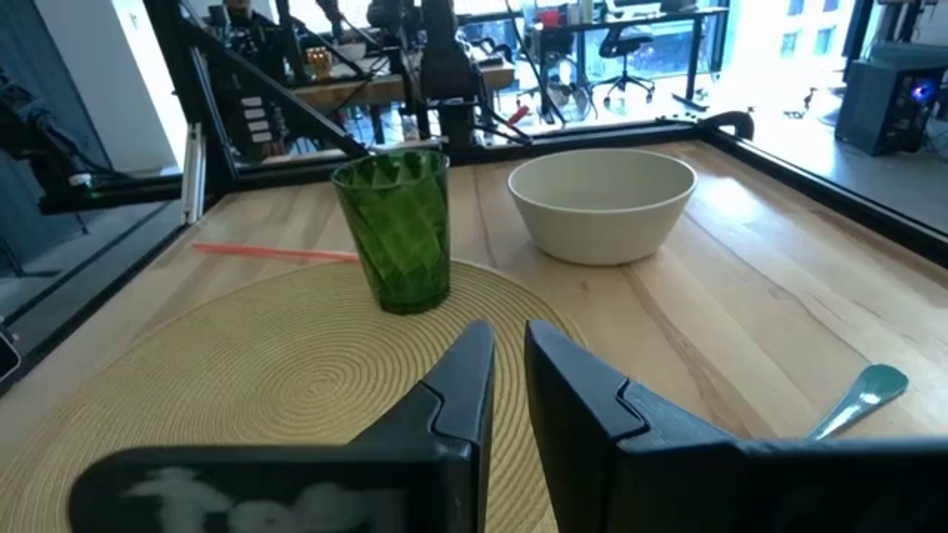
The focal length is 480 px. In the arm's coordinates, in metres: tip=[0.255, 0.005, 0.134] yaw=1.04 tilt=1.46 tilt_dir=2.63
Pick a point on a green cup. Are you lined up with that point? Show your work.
Green cup: at (403, 227)
Where the gripper would land if lowered vertically: below the image
Gap right in the image: about -0.069 m
Gap up in the image: about 0.230 m
Image right, in the arm's axes = (cos(yaw), sin(yaw)) = (cos(1.04), sin(1.04)) = (0.506, 0.862)
Image up, in the arm's axes = (-sin(yaw), cos(yaw)) = (-0.862, 0.506)
Move = gap right * image right + gap up * image up = -0.069 * (0.506, 0.862) + 0.230 * (-0.862, 0.506) = (-0.233, 0.057) m
Target = tip + move = (0.255, 0.005) + (-0.233, 0.057) = (0.022, 0.062) m
Distance to move = sqrt((-0.233)^2 + 0.057^2) = 0.240 m
Lined up (within 0.02 m)? 0.240 >= 0.02, so no
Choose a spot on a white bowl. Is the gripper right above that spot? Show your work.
White bowl: at (600, 199)
Where the gripper would land if lowered vertically: below the image
Gap right in the image: about 0.110 m
Gap up in the image: about 0.404 m
Image right, in the arm's axes = (cos(yaw), sin(yaw)) = (cos(1.04), sin(1.04)) = (0.506, 0.862)
Image up, in the arm's axes = (-sin(yaw), cos(yaw)) = (-0.862, 0.506)
Move = gap right * image right + gap up * image up = 0.110 * (0.506, 0.862) + 0.404 * (-0.862, 0.506) = (-0.293, 0.299) m
Target = tip + move = (0.255, 0.005) + (-0.293, 0.299) = (-0.038, 0.304) m
Distance to move = sqrt((-0.293)^2 + 0.299^2) = 0.419 m
Lined up (within 0.02 m)? 0.419 >= 0.02, so no
